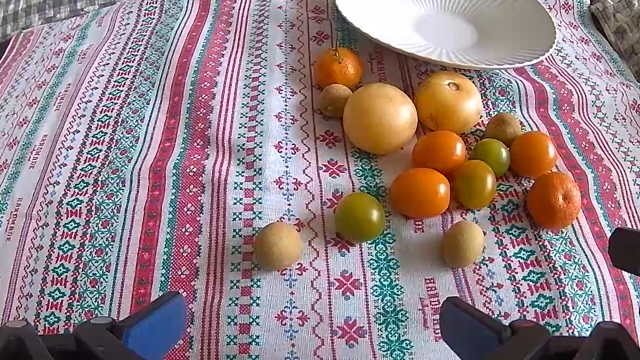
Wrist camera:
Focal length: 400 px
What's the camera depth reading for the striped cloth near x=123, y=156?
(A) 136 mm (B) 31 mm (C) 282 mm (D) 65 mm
(C) 282 mm
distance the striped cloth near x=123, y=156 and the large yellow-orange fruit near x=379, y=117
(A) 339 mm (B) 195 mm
(B) 195 mm
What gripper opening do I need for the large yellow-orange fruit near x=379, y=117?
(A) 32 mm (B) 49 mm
(B) 49 mm
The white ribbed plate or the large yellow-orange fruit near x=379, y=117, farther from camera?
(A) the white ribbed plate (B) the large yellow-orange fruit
(A) the white ribbed plate
